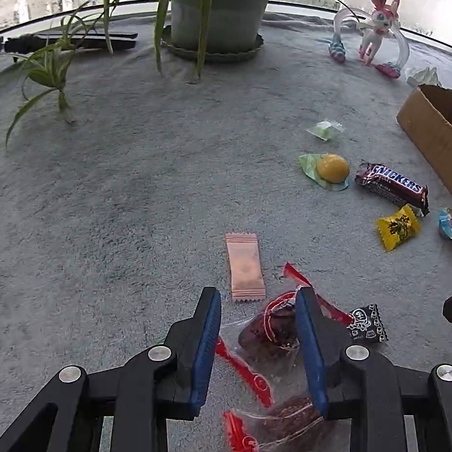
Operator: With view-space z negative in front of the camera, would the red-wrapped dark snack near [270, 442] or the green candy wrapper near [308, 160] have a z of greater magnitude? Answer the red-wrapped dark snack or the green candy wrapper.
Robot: The green candy wrapper.
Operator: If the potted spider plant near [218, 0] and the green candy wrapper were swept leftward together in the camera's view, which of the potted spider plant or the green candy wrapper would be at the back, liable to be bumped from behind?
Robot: The green candy wrapper.
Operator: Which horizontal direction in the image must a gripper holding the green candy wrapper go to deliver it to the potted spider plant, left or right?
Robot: Left.
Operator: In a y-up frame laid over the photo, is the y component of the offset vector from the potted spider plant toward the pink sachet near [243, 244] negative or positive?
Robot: Negative.
